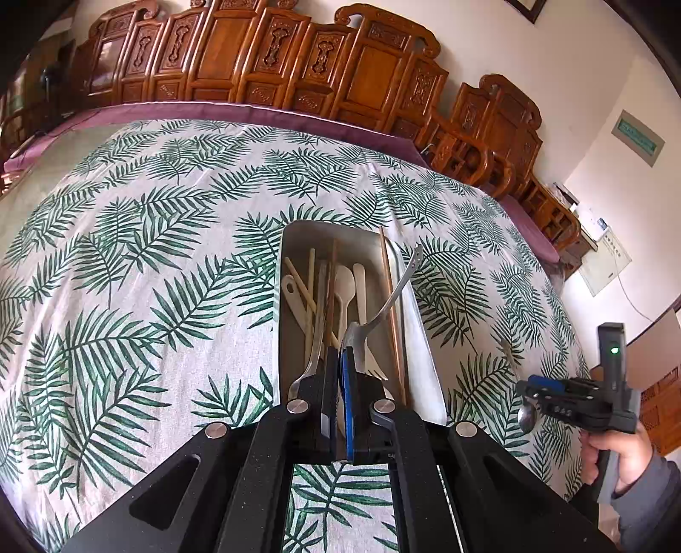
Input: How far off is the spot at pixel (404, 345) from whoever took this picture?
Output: 23.6 centimeters
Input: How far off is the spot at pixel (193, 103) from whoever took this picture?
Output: 77.3 centimeters
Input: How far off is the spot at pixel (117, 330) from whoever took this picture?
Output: 17.0 centimeters
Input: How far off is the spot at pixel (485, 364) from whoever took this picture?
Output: 28.6 centimeters
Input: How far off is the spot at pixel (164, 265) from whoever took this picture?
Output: 22.6 centimeters
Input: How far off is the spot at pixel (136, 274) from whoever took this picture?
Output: 20.7 centimeters
